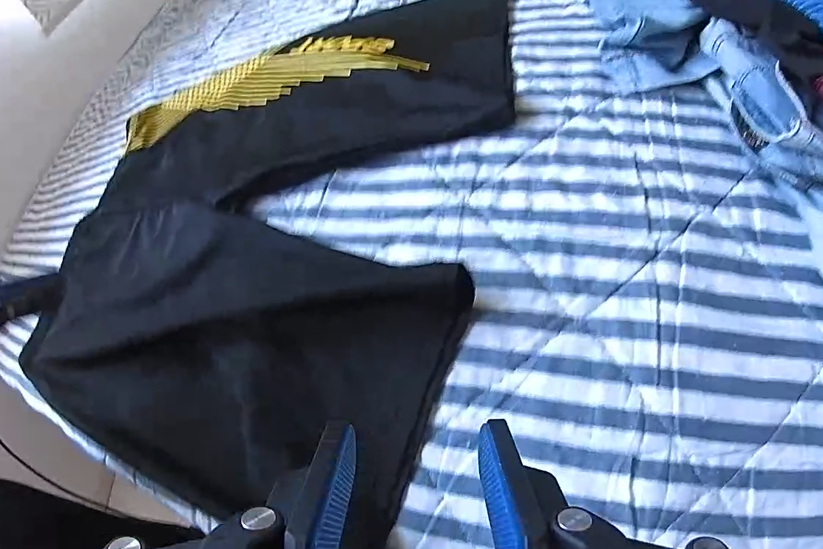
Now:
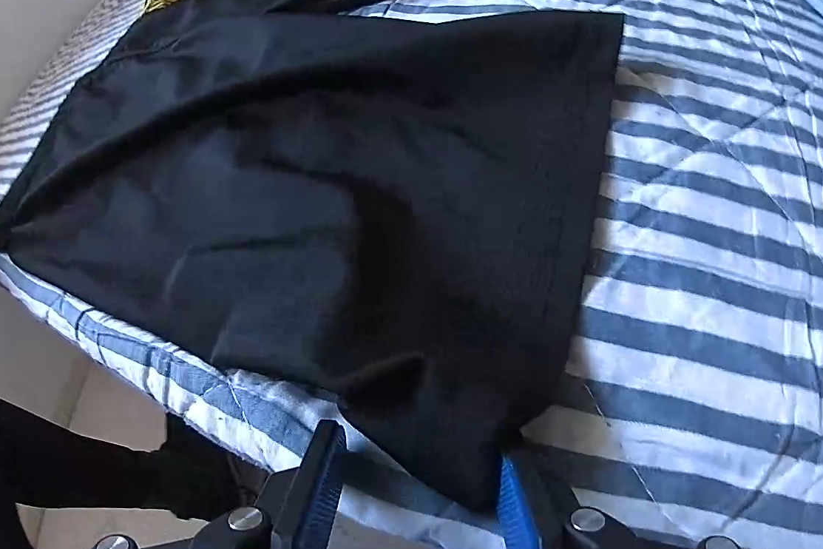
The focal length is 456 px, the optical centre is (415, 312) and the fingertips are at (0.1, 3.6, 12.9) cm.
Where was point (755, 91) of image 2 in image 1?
[628, 250]
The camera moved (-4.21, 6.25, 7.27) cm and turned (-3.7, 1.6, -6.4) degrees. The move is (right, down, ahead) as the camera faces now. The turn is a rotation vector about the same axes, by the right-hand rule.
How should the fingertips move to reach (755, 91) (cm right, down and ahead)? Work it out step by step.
Same point in image 1: (628, 250)
Lens distortion: too large to triangulate
Depth by eye ≈ 13.8 cm
Right of the camera ≈ 14.7 cm
Down from the camera ≈ -9.5 cm
Offset = (right, down, depth) − fingertips = (14.7, -9.5, 13.8) − (0.1, 3.6, 12.9) = (14.6, -13.1, 0.9) cm
Between the fingers? no
